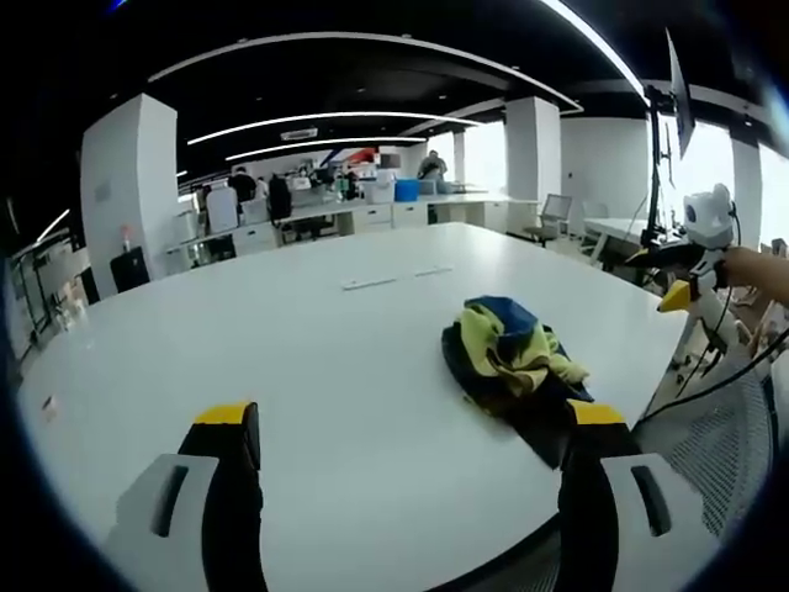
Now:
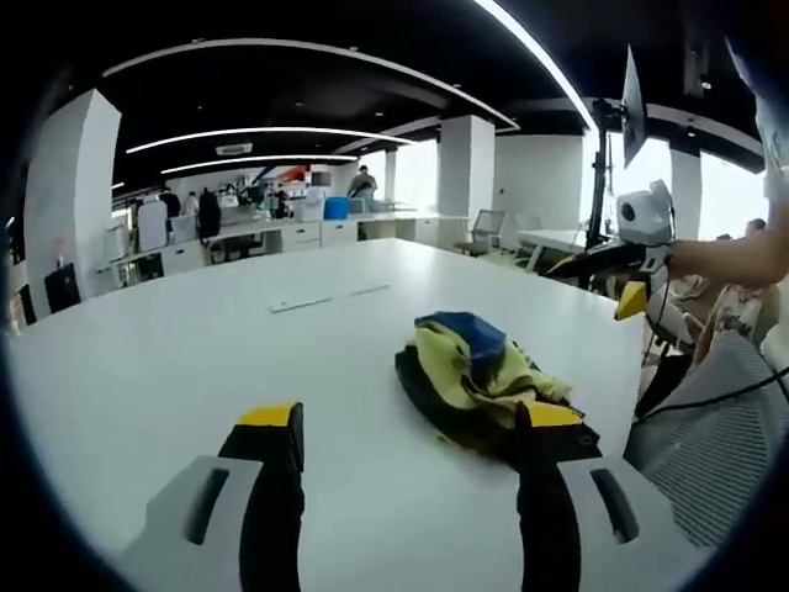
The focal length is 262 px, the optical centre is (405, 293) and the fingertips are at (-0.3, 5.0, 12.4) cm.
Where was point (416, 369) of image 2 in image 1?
[457, 343]
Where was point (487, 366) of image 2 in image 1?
[515, 345]
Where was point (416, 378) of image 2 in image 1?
[456, 351]
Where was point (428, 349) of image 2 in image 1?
[469, 327]
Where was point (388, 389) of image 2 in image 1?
[433, 360]
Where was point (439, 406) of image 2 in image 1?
[472, 375]
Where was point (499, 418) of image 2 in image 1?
[513, 387]
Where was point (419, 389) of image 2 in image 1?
[458, 360]
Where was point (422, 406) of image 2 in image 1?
[459, 376]
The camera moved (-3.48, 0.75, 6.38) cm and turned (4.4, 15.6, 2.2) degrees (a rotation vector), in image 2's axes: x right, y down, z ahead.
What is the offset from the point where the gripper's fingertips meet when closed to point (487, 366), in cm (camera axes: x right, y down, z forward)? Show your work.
Same point in image 1: (515, 345)
Lens distortion: too large to triangulate
Depth by eye: about 27.4 cm
Right of the camera: about 9.1 cm
Down from the camera: about 8.2 cm
From the fingertips = (right, down, depth) - fingertips = (9.1, 8.2, 27.4) - (-0.3, 5.0, 12.4) = (9.4, 3.2, 15.0) cm
Is that point where the fingertips would close? no
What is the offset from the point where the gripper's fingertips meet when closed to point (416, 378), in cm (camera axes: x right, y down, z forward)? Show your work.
Same point in image 1: (456, 351)
Lens distortion: small
Corrected for the turn = (456, 351) rotated by (-4.4, -15.6, -2.2) degrees = (387, 371)
Shift in x = 387 - 416 = -29 px
Pixels from centre = 387 - 405 = -18 px
Depth = (focal length * move right - pixels from centre * move ahead) / shift = (262 * (-3.48) - (-18) * 6.38) / (-29) = (-911.76 - (-114.84)) / (-29) = -796.92 / (-29) = 27.5 cm
Right of the camera: about 1.1 cm
Down from the camera: about 9.2 cm
From the fingertips = (right, down, depth) - fingertips = (1.1, 9.2, 27.5) - (-0.3, 5.0, 12.4) = (1.4, 4.2, 15.1) cm
Is that point where the fingertips would close? no
